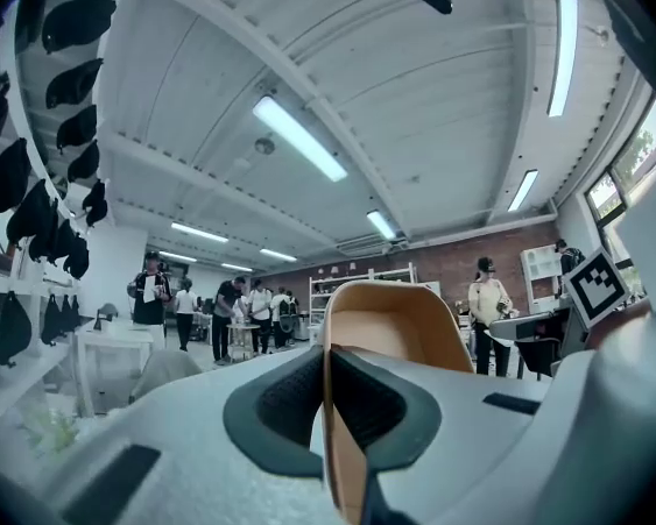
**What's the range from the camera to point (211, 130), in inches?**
Estimated at 57.3 in.

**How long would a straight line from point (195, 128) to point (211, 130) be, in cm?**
They're about 19.9 cm apart.

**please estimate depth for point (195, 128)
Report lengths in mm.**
I'd say 1373 mm.

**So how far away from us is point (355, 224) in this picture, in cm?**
379.6 cm, roughly.

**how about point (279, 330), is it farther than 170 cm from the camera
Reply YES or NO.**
YES

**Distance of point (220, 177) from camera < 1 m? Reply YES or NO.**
NO

